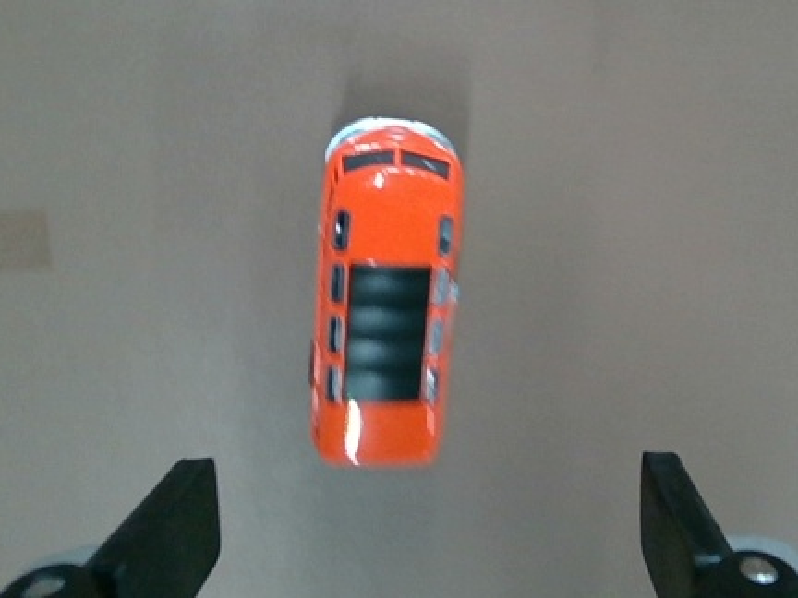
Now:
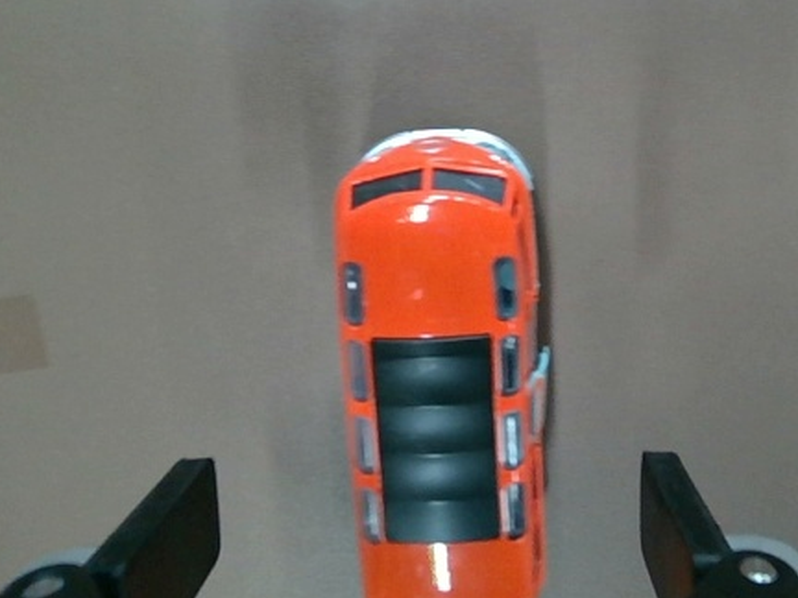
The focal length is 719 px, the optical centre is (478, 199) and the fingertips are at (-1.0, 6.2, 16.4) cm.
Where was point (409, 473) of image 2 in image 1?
[363, 353]
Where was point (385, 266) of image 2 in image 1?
[366, 215]
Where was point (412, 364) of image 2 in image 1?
[375, 281]
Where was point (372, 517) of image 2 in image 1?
[333, 382]
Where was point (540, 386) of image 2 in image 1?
[452, 303]
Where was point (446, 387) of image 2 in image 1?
[396, 298]
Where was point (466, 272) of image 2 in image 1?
[421, 224]
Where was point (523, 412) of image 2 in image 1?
[444, 319]
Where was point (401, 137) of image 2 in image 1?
[368, 122]
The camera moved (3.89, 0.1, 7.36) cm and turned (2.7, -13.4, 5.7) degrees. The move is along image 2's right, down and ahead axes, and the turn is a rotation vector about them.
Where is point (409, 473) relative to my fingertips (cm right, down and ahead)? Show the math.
Match in image 1: (363, 353)
Lens distortion: small
Without the rotation = (363, 353) rotated by (-2.7, 13.4, -5.7) degrees = (549, 390)
Disparity in x = 549 - 409 = 140 px
Pixels from centre = 549 - 478 = 71 px
Depth = (focal length * move right - pixels from centre * move ahead) / disparity = (719 * 3.89 - 71 * 7.36) / 140 = (2796.91 - 522.56) / 140 = 2274.35 / 140 = 16.2 cm
Right of the camera = (x - centre x) * depth / focal length = (409 - 478) * 16.2 / 719 = -1.6 cm
Down from the camera = (y - centre y) * depth / focal length = (473 - 199) * 16.2 / 719 = 6.2 cm
Offset = (right, down, depth) - fingertips = (-1.6, 6.2, 16.2) - (-1.0, 6.2, 16.4) = (-0.6, 0.0, -0.2) cm
If I closed now, would that point be between the fingertips? yes
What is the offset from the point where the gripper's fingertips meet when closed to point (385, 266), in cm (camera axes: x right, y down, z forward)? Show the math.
Match in image 1: (366, 215)
Lens distortion: small
Without the rotation = (366, 215) rotated by (-2.7, 13.4, -5.7) degrees = (539, 251)
Disparity in x = 539 - 385 = 154 px
Pixels from centre = 539 - 478 = 61 px
Depth = (focal length * move right - pixels from centre * move ahead) / disparity = (719 * 3.89 - 61 * 7.36) / 154 = (2796.91 - 448.96) / 154 = 2347.95 / 154 = 15.2 cm
Right of the camera = (x - centre x) * depth / focal length = (385 - 478) * 15.2 / 719 = -2.0 cm
Down from the camera = (y - centre y) * depth / focal length = (266 - 199) * 15.2 / 719 = 1.4 cm
Offset = (right, down, depth) - fingertips = (-2.0, 1.4, 15.2) - (-1.0, 6.2, 16.4) = (-1.0, -4.8, -1.2) cm
If I closed now, would that point be between the fingertips? no
